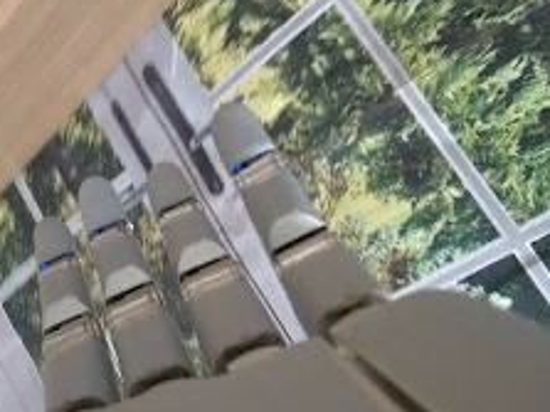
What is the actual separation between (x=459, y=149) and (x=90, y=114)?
30.2 centimetres

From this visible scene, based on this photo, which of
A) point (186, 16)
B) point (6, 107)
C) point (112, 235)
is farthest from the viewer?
point (186, 16)

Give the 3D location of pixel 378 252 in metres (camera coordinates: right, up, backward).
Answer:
(0.068, -0.033, -0.448)

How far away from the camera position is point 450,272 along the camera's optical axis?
438 millimetres

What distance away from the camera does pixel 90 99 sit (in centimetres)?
50.6

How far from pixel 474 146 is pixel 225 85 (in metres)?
0.18

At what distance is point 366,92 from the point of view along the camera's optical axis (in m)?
0.44

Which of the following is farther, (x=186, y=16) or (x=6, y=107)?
(x=186, y=16)

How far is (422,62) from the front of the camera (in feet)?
1.41

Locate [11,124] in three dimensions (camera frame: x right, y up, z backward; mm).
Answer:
(-224, 68, -438)

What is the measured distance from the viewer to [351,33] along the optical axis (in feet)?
1.46

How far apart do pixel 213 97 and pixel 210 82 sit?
0.038 feet

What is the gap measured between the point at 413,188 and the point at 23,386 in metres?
0.43

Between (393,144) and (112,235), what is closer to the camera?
(112,235)

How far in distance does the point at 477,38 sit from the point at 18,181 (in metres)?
0.41

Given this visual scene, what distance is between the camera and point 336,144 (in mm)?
447

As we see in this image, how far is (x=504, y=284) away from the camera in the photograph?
0.43m

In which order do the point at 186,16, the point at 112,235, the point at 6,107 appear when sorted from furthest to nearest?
the point at 186,16
the point at 6,107
the point at 112,235

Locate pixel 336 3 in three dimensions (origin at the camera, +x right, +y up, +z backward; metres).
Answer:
(0.037, 0.133, -0.444)

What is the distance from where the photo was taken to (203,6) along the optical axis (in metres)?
0.47

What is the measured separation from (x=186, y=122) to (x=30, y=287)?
0.25 m

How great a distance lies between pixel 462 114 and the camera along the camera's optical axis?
428mm
